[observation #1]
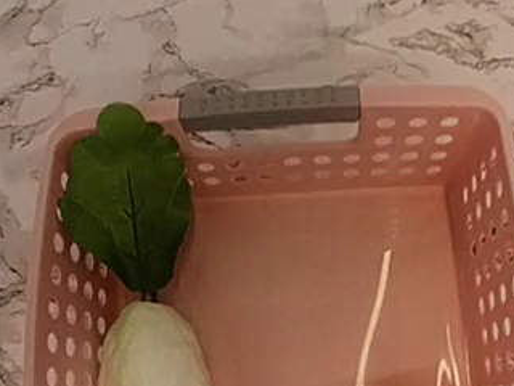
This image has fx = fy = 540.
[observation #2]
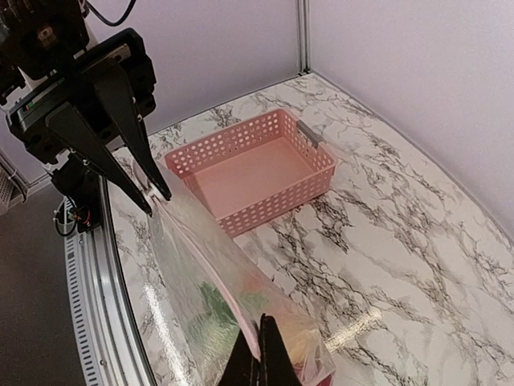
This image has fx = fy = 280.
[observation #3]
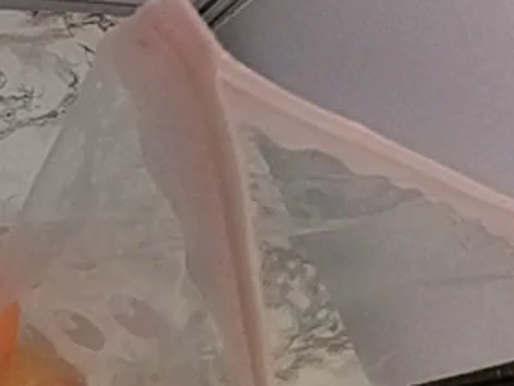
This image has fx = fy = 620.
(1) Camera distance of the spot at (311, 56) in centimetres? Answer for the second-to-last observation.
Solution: Around 85.1 centimetres.
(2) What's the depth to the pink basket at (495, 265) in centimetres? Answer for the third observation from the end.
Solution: It's about 22.3 centimetres away.
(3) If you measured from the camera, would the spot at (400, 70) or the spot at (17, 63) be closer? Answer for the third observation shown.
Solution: The closer one is the spot at (17, 63).
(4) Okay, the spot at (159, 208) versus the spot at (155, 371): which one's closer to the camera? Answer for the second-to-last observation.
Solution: The spot at (159, 208).
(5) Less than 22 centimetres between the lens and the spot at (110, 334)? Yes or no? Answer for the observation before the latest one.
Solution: No.
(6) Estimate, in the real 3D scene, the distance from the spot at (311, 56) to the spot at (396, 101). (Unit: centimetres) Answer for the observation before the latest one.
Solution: Looks like 37.2 centimetres.
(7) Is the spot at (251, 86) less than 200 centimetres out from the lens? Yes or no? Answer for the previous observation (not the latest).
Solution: Yes.
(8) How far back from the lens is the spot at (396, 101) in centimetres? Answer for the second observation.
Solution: The depth is 60.8 centimetres.
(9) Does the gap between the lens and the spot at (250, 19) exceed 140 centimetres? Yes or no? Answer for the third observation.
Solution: No.
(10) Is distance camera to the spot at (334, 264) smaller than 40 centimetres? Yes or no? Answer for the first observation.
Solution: Yes.
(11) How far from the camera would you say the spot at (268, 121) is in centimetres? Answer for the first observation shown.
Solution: Close to 23.7 centimetres.
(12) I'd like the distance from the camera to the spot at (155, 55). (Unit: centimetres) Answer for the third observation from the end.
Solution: It's roughly 35.8 centimetres from the lens.
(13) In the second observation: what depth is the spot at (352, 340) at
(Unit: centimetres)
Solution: Around 35.9 centimetres.
